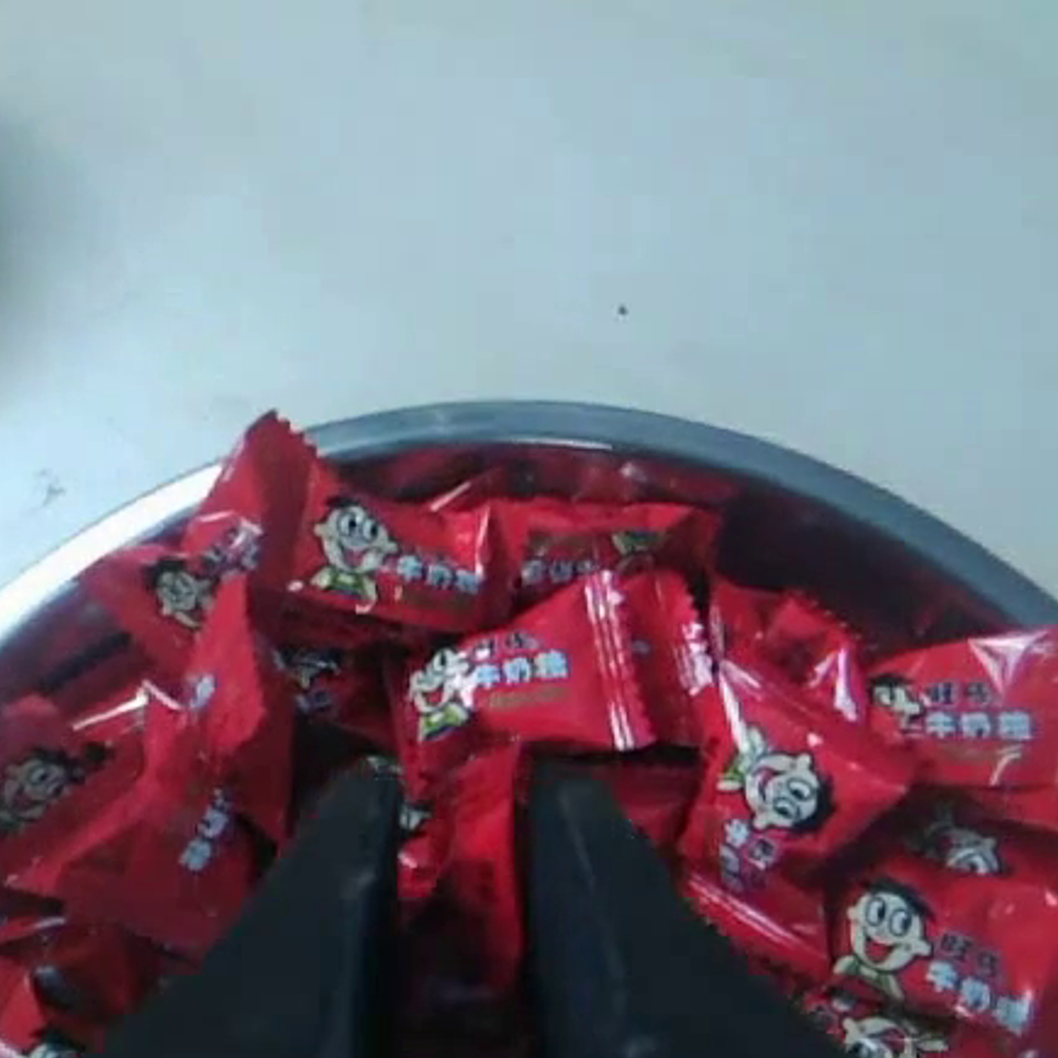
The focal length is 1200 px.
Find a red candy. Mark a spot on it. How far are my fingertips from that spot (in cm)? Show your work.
Where the fingertips would meet: at (466, 853), depth: about 12.0 cm
Red candy: at (542, 681), depth: about 18.1 cm
Forward = object depth - fingertip depth = 18.1 - 12.0 = 6.1 cm
Right of the fingertips: about 1.1 cm
Down from the fingertips: about -1.0 cm
Straight-line distance = sqrt(forward^2 + right^2 + down^2) = sqrt(6.1^2 + 1.1^2 + (-1.0)^2) = 6.3 cm
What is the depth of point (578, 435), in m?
0.199
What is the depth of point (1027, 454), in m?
0.229
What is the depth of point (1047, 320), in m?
0.239
